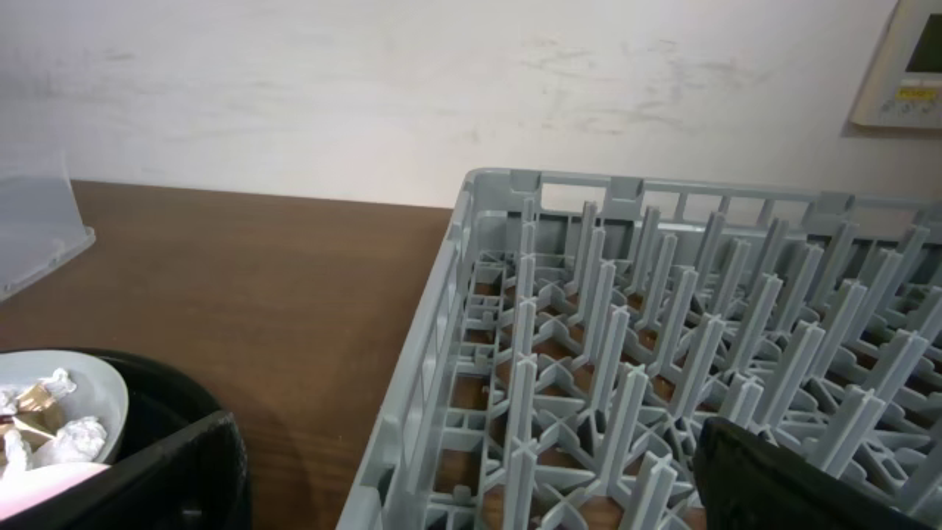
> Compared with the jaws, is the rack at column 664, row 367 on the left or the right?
Right
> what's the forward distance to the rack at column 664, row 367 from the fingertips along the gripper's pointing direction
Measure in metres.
0.220 meters
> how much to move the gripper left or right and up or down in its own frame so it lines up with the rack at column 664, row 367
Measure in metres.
Right 0.146 meters, then down 0.146 meters
